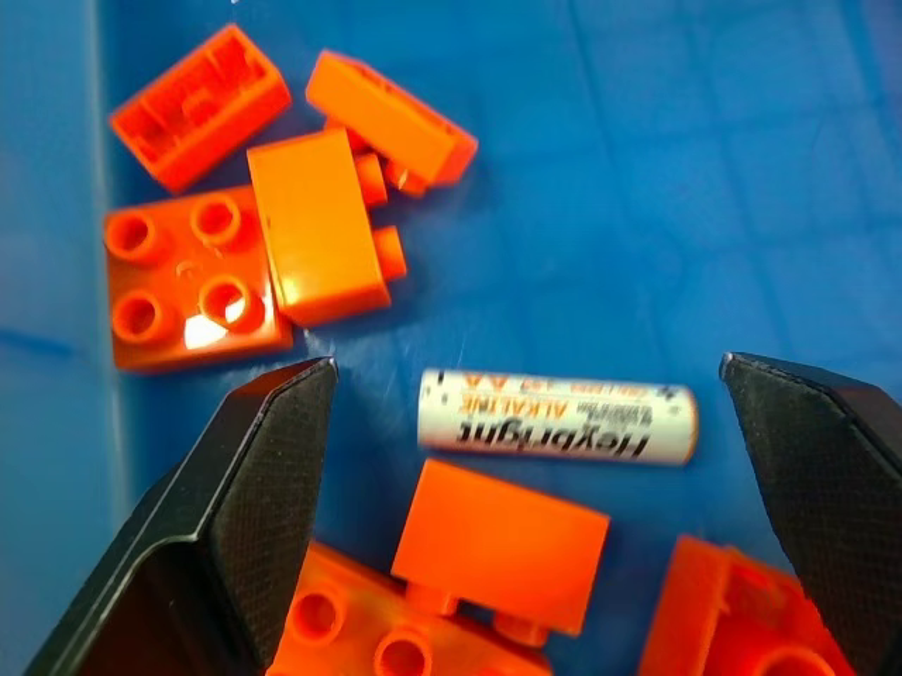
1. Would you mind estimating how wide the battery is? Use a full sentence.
The breadth of the battery is about 0.015 m.
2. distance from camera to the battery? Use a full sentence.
The distance between the camera and the battery comes out to 0.103 m.
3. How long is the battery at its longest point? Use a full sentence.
Tip to tip, the battery measures about 0.053 m.
